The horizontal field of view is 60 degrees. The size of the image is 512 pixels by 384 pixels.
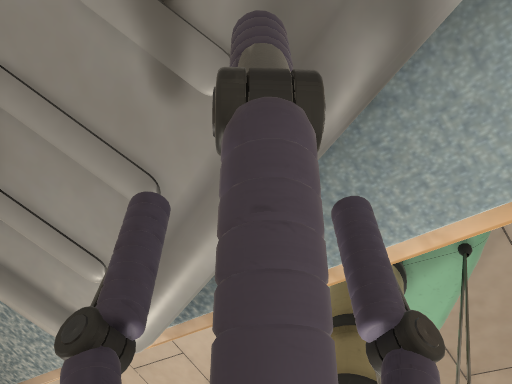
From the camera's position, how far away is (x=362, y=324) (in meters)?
0.116

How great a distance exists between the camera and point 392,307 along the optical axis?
11.5 centimetres

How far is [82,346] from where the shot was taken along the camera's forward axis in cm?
10.5

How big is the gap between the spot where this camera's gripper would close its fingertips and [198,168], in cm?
5.5

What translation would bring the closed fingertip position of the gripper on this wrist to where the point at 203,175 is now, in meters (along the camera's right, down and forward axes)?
(-0.021, -0.003, 0.050)

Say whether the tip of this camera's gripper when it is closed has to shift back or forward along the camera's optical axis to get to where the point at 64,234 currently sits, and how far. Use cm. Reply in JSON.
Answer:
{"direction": "forward", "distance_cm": 9.2}

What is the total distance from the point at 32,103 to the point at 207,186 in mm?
81

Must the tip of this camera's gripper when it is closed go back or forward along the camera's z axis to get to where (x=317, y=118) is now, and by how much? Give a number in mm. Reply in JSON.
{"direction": "back", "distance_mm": 67}

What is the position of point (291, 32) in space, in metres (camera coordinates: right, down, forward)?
(0.012, -0.052, 0.144)

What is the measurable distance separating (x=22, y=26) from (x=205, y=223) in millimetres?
105

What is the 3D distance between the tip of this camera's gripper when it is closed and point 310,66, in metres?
0.044

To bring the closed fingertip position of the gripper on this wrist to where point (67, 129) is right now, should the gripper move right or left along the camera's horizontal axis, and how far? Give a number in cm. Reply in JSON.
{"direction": "left", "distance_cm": 7.9}

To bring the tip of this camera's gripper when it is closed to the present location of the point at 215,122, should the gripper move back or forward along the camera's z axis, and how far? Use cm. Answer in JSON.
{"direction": "back", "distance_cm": 6.7}

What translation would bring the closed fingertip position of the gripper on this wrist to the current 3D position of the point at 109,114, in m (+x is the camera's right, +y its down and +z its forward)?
(-0.059, -0.028, 0.048)

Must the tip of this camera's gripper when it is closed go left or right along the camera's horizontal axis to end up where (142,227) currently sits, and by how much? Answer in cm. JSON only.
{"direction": "left", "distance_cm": 3.3}

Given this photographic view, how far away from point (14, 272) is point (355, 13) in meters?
0.226

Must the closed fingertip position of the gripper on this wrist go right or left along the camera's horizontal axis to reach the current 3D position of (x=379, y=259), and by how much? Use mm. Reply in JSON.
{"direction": "right", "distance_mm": 36}

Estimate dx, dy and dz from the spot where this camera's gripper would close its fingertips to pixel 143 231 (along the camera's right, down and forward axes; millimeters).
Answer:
(-33, 15, 1)

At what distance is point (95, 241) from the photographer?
219mm

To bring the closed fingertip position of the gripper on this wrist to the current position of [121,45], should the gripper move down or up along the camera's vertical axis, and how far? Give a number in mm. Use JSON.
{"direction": "up", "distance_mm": 50}
